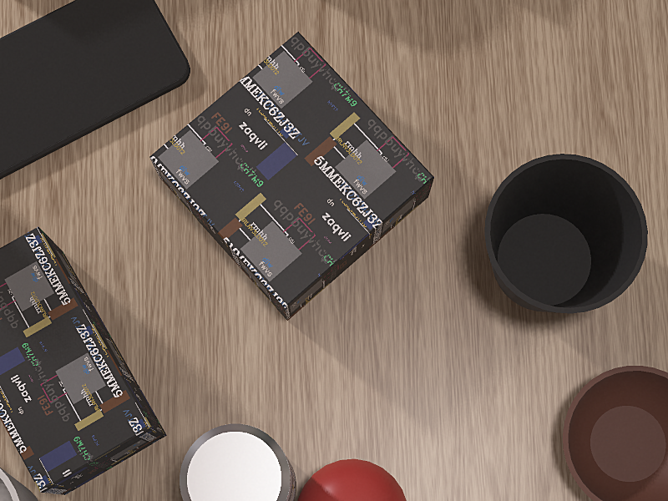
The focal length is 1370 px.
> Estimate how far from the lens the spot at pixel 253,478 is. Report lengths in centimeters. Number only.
65.3
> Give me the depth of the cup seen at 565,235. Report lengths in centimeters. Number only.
81.0
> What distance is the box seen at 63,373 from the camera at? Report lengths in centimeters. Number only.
72.4
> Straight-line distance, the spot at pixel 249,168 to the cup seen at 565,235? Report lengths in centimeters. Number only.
19.2
